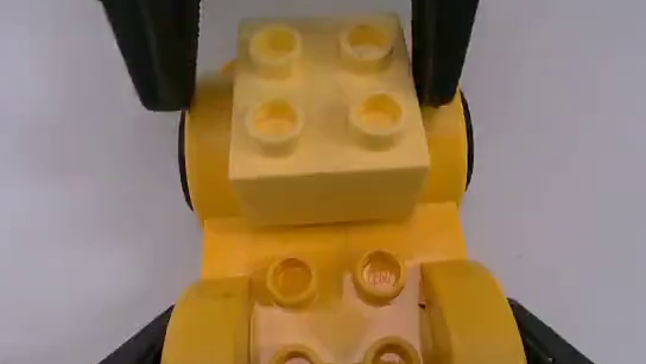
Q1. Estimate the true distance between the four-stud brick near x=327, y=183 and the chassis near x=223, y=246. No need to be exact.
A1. About 3 cm.

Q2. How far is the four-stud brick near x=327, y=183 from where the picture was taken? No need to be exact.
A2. About 8 cm.

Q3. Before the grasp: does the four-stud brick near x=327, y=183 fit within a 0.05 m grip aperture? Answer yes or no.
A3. Yes.

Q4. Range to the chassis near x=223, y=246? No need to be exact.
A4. About 9 cm.

